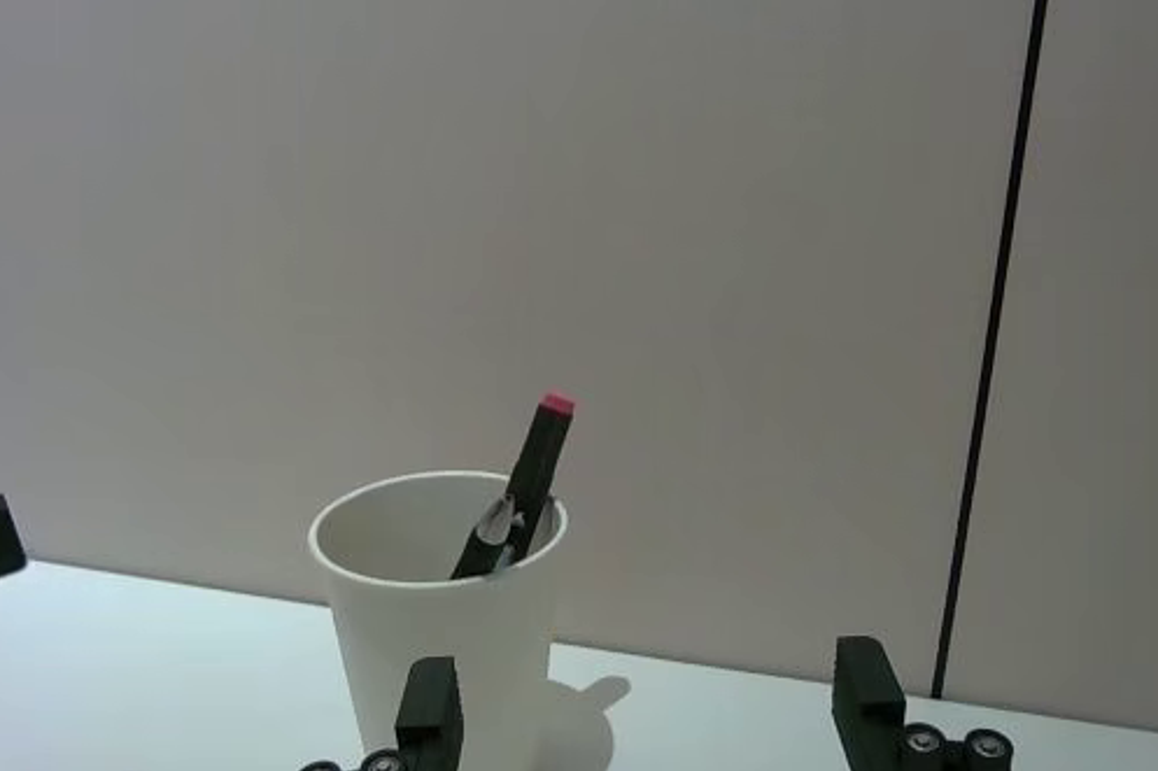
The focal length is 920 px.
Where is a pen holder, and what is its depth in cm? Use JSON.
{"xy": [385, 543], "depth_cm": 34.8}
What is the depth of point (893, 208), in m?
0.347
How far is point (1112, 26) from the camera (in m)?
0.311
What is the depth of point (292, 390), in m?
0.436
